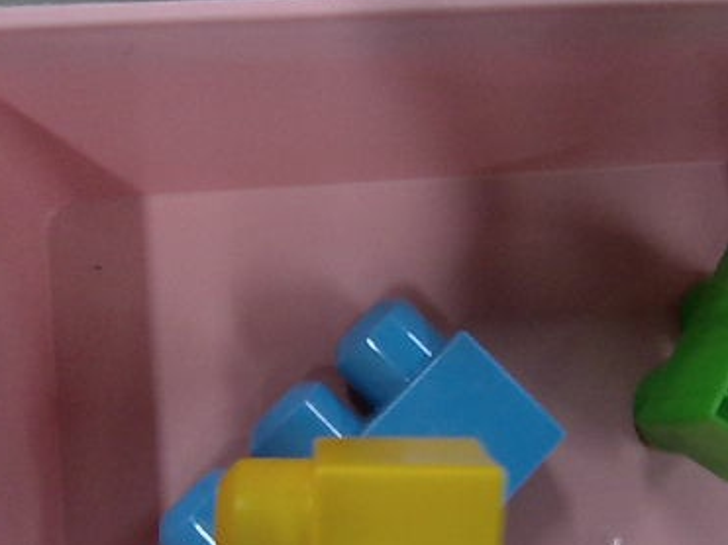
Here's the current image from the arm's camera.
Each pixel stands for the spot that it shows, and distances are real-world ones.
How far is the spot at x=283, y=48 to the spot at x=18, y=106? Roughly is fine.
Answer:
0.06 metres or so.
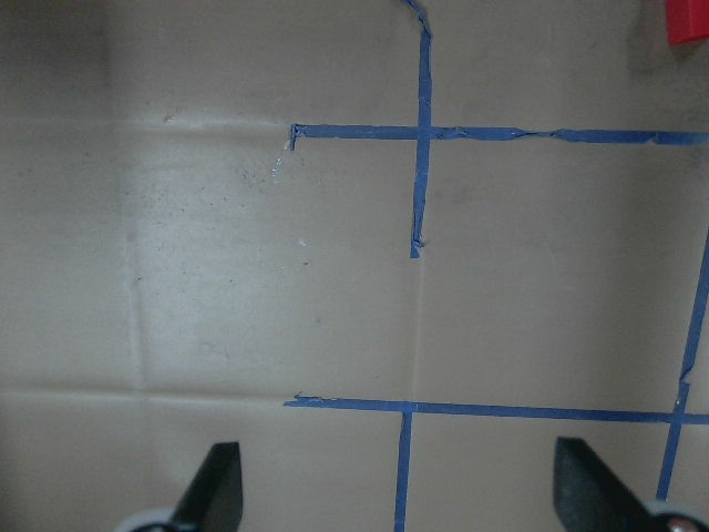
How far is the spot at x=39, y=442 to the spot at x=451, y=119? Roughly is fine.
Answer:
0.49 metres or so.
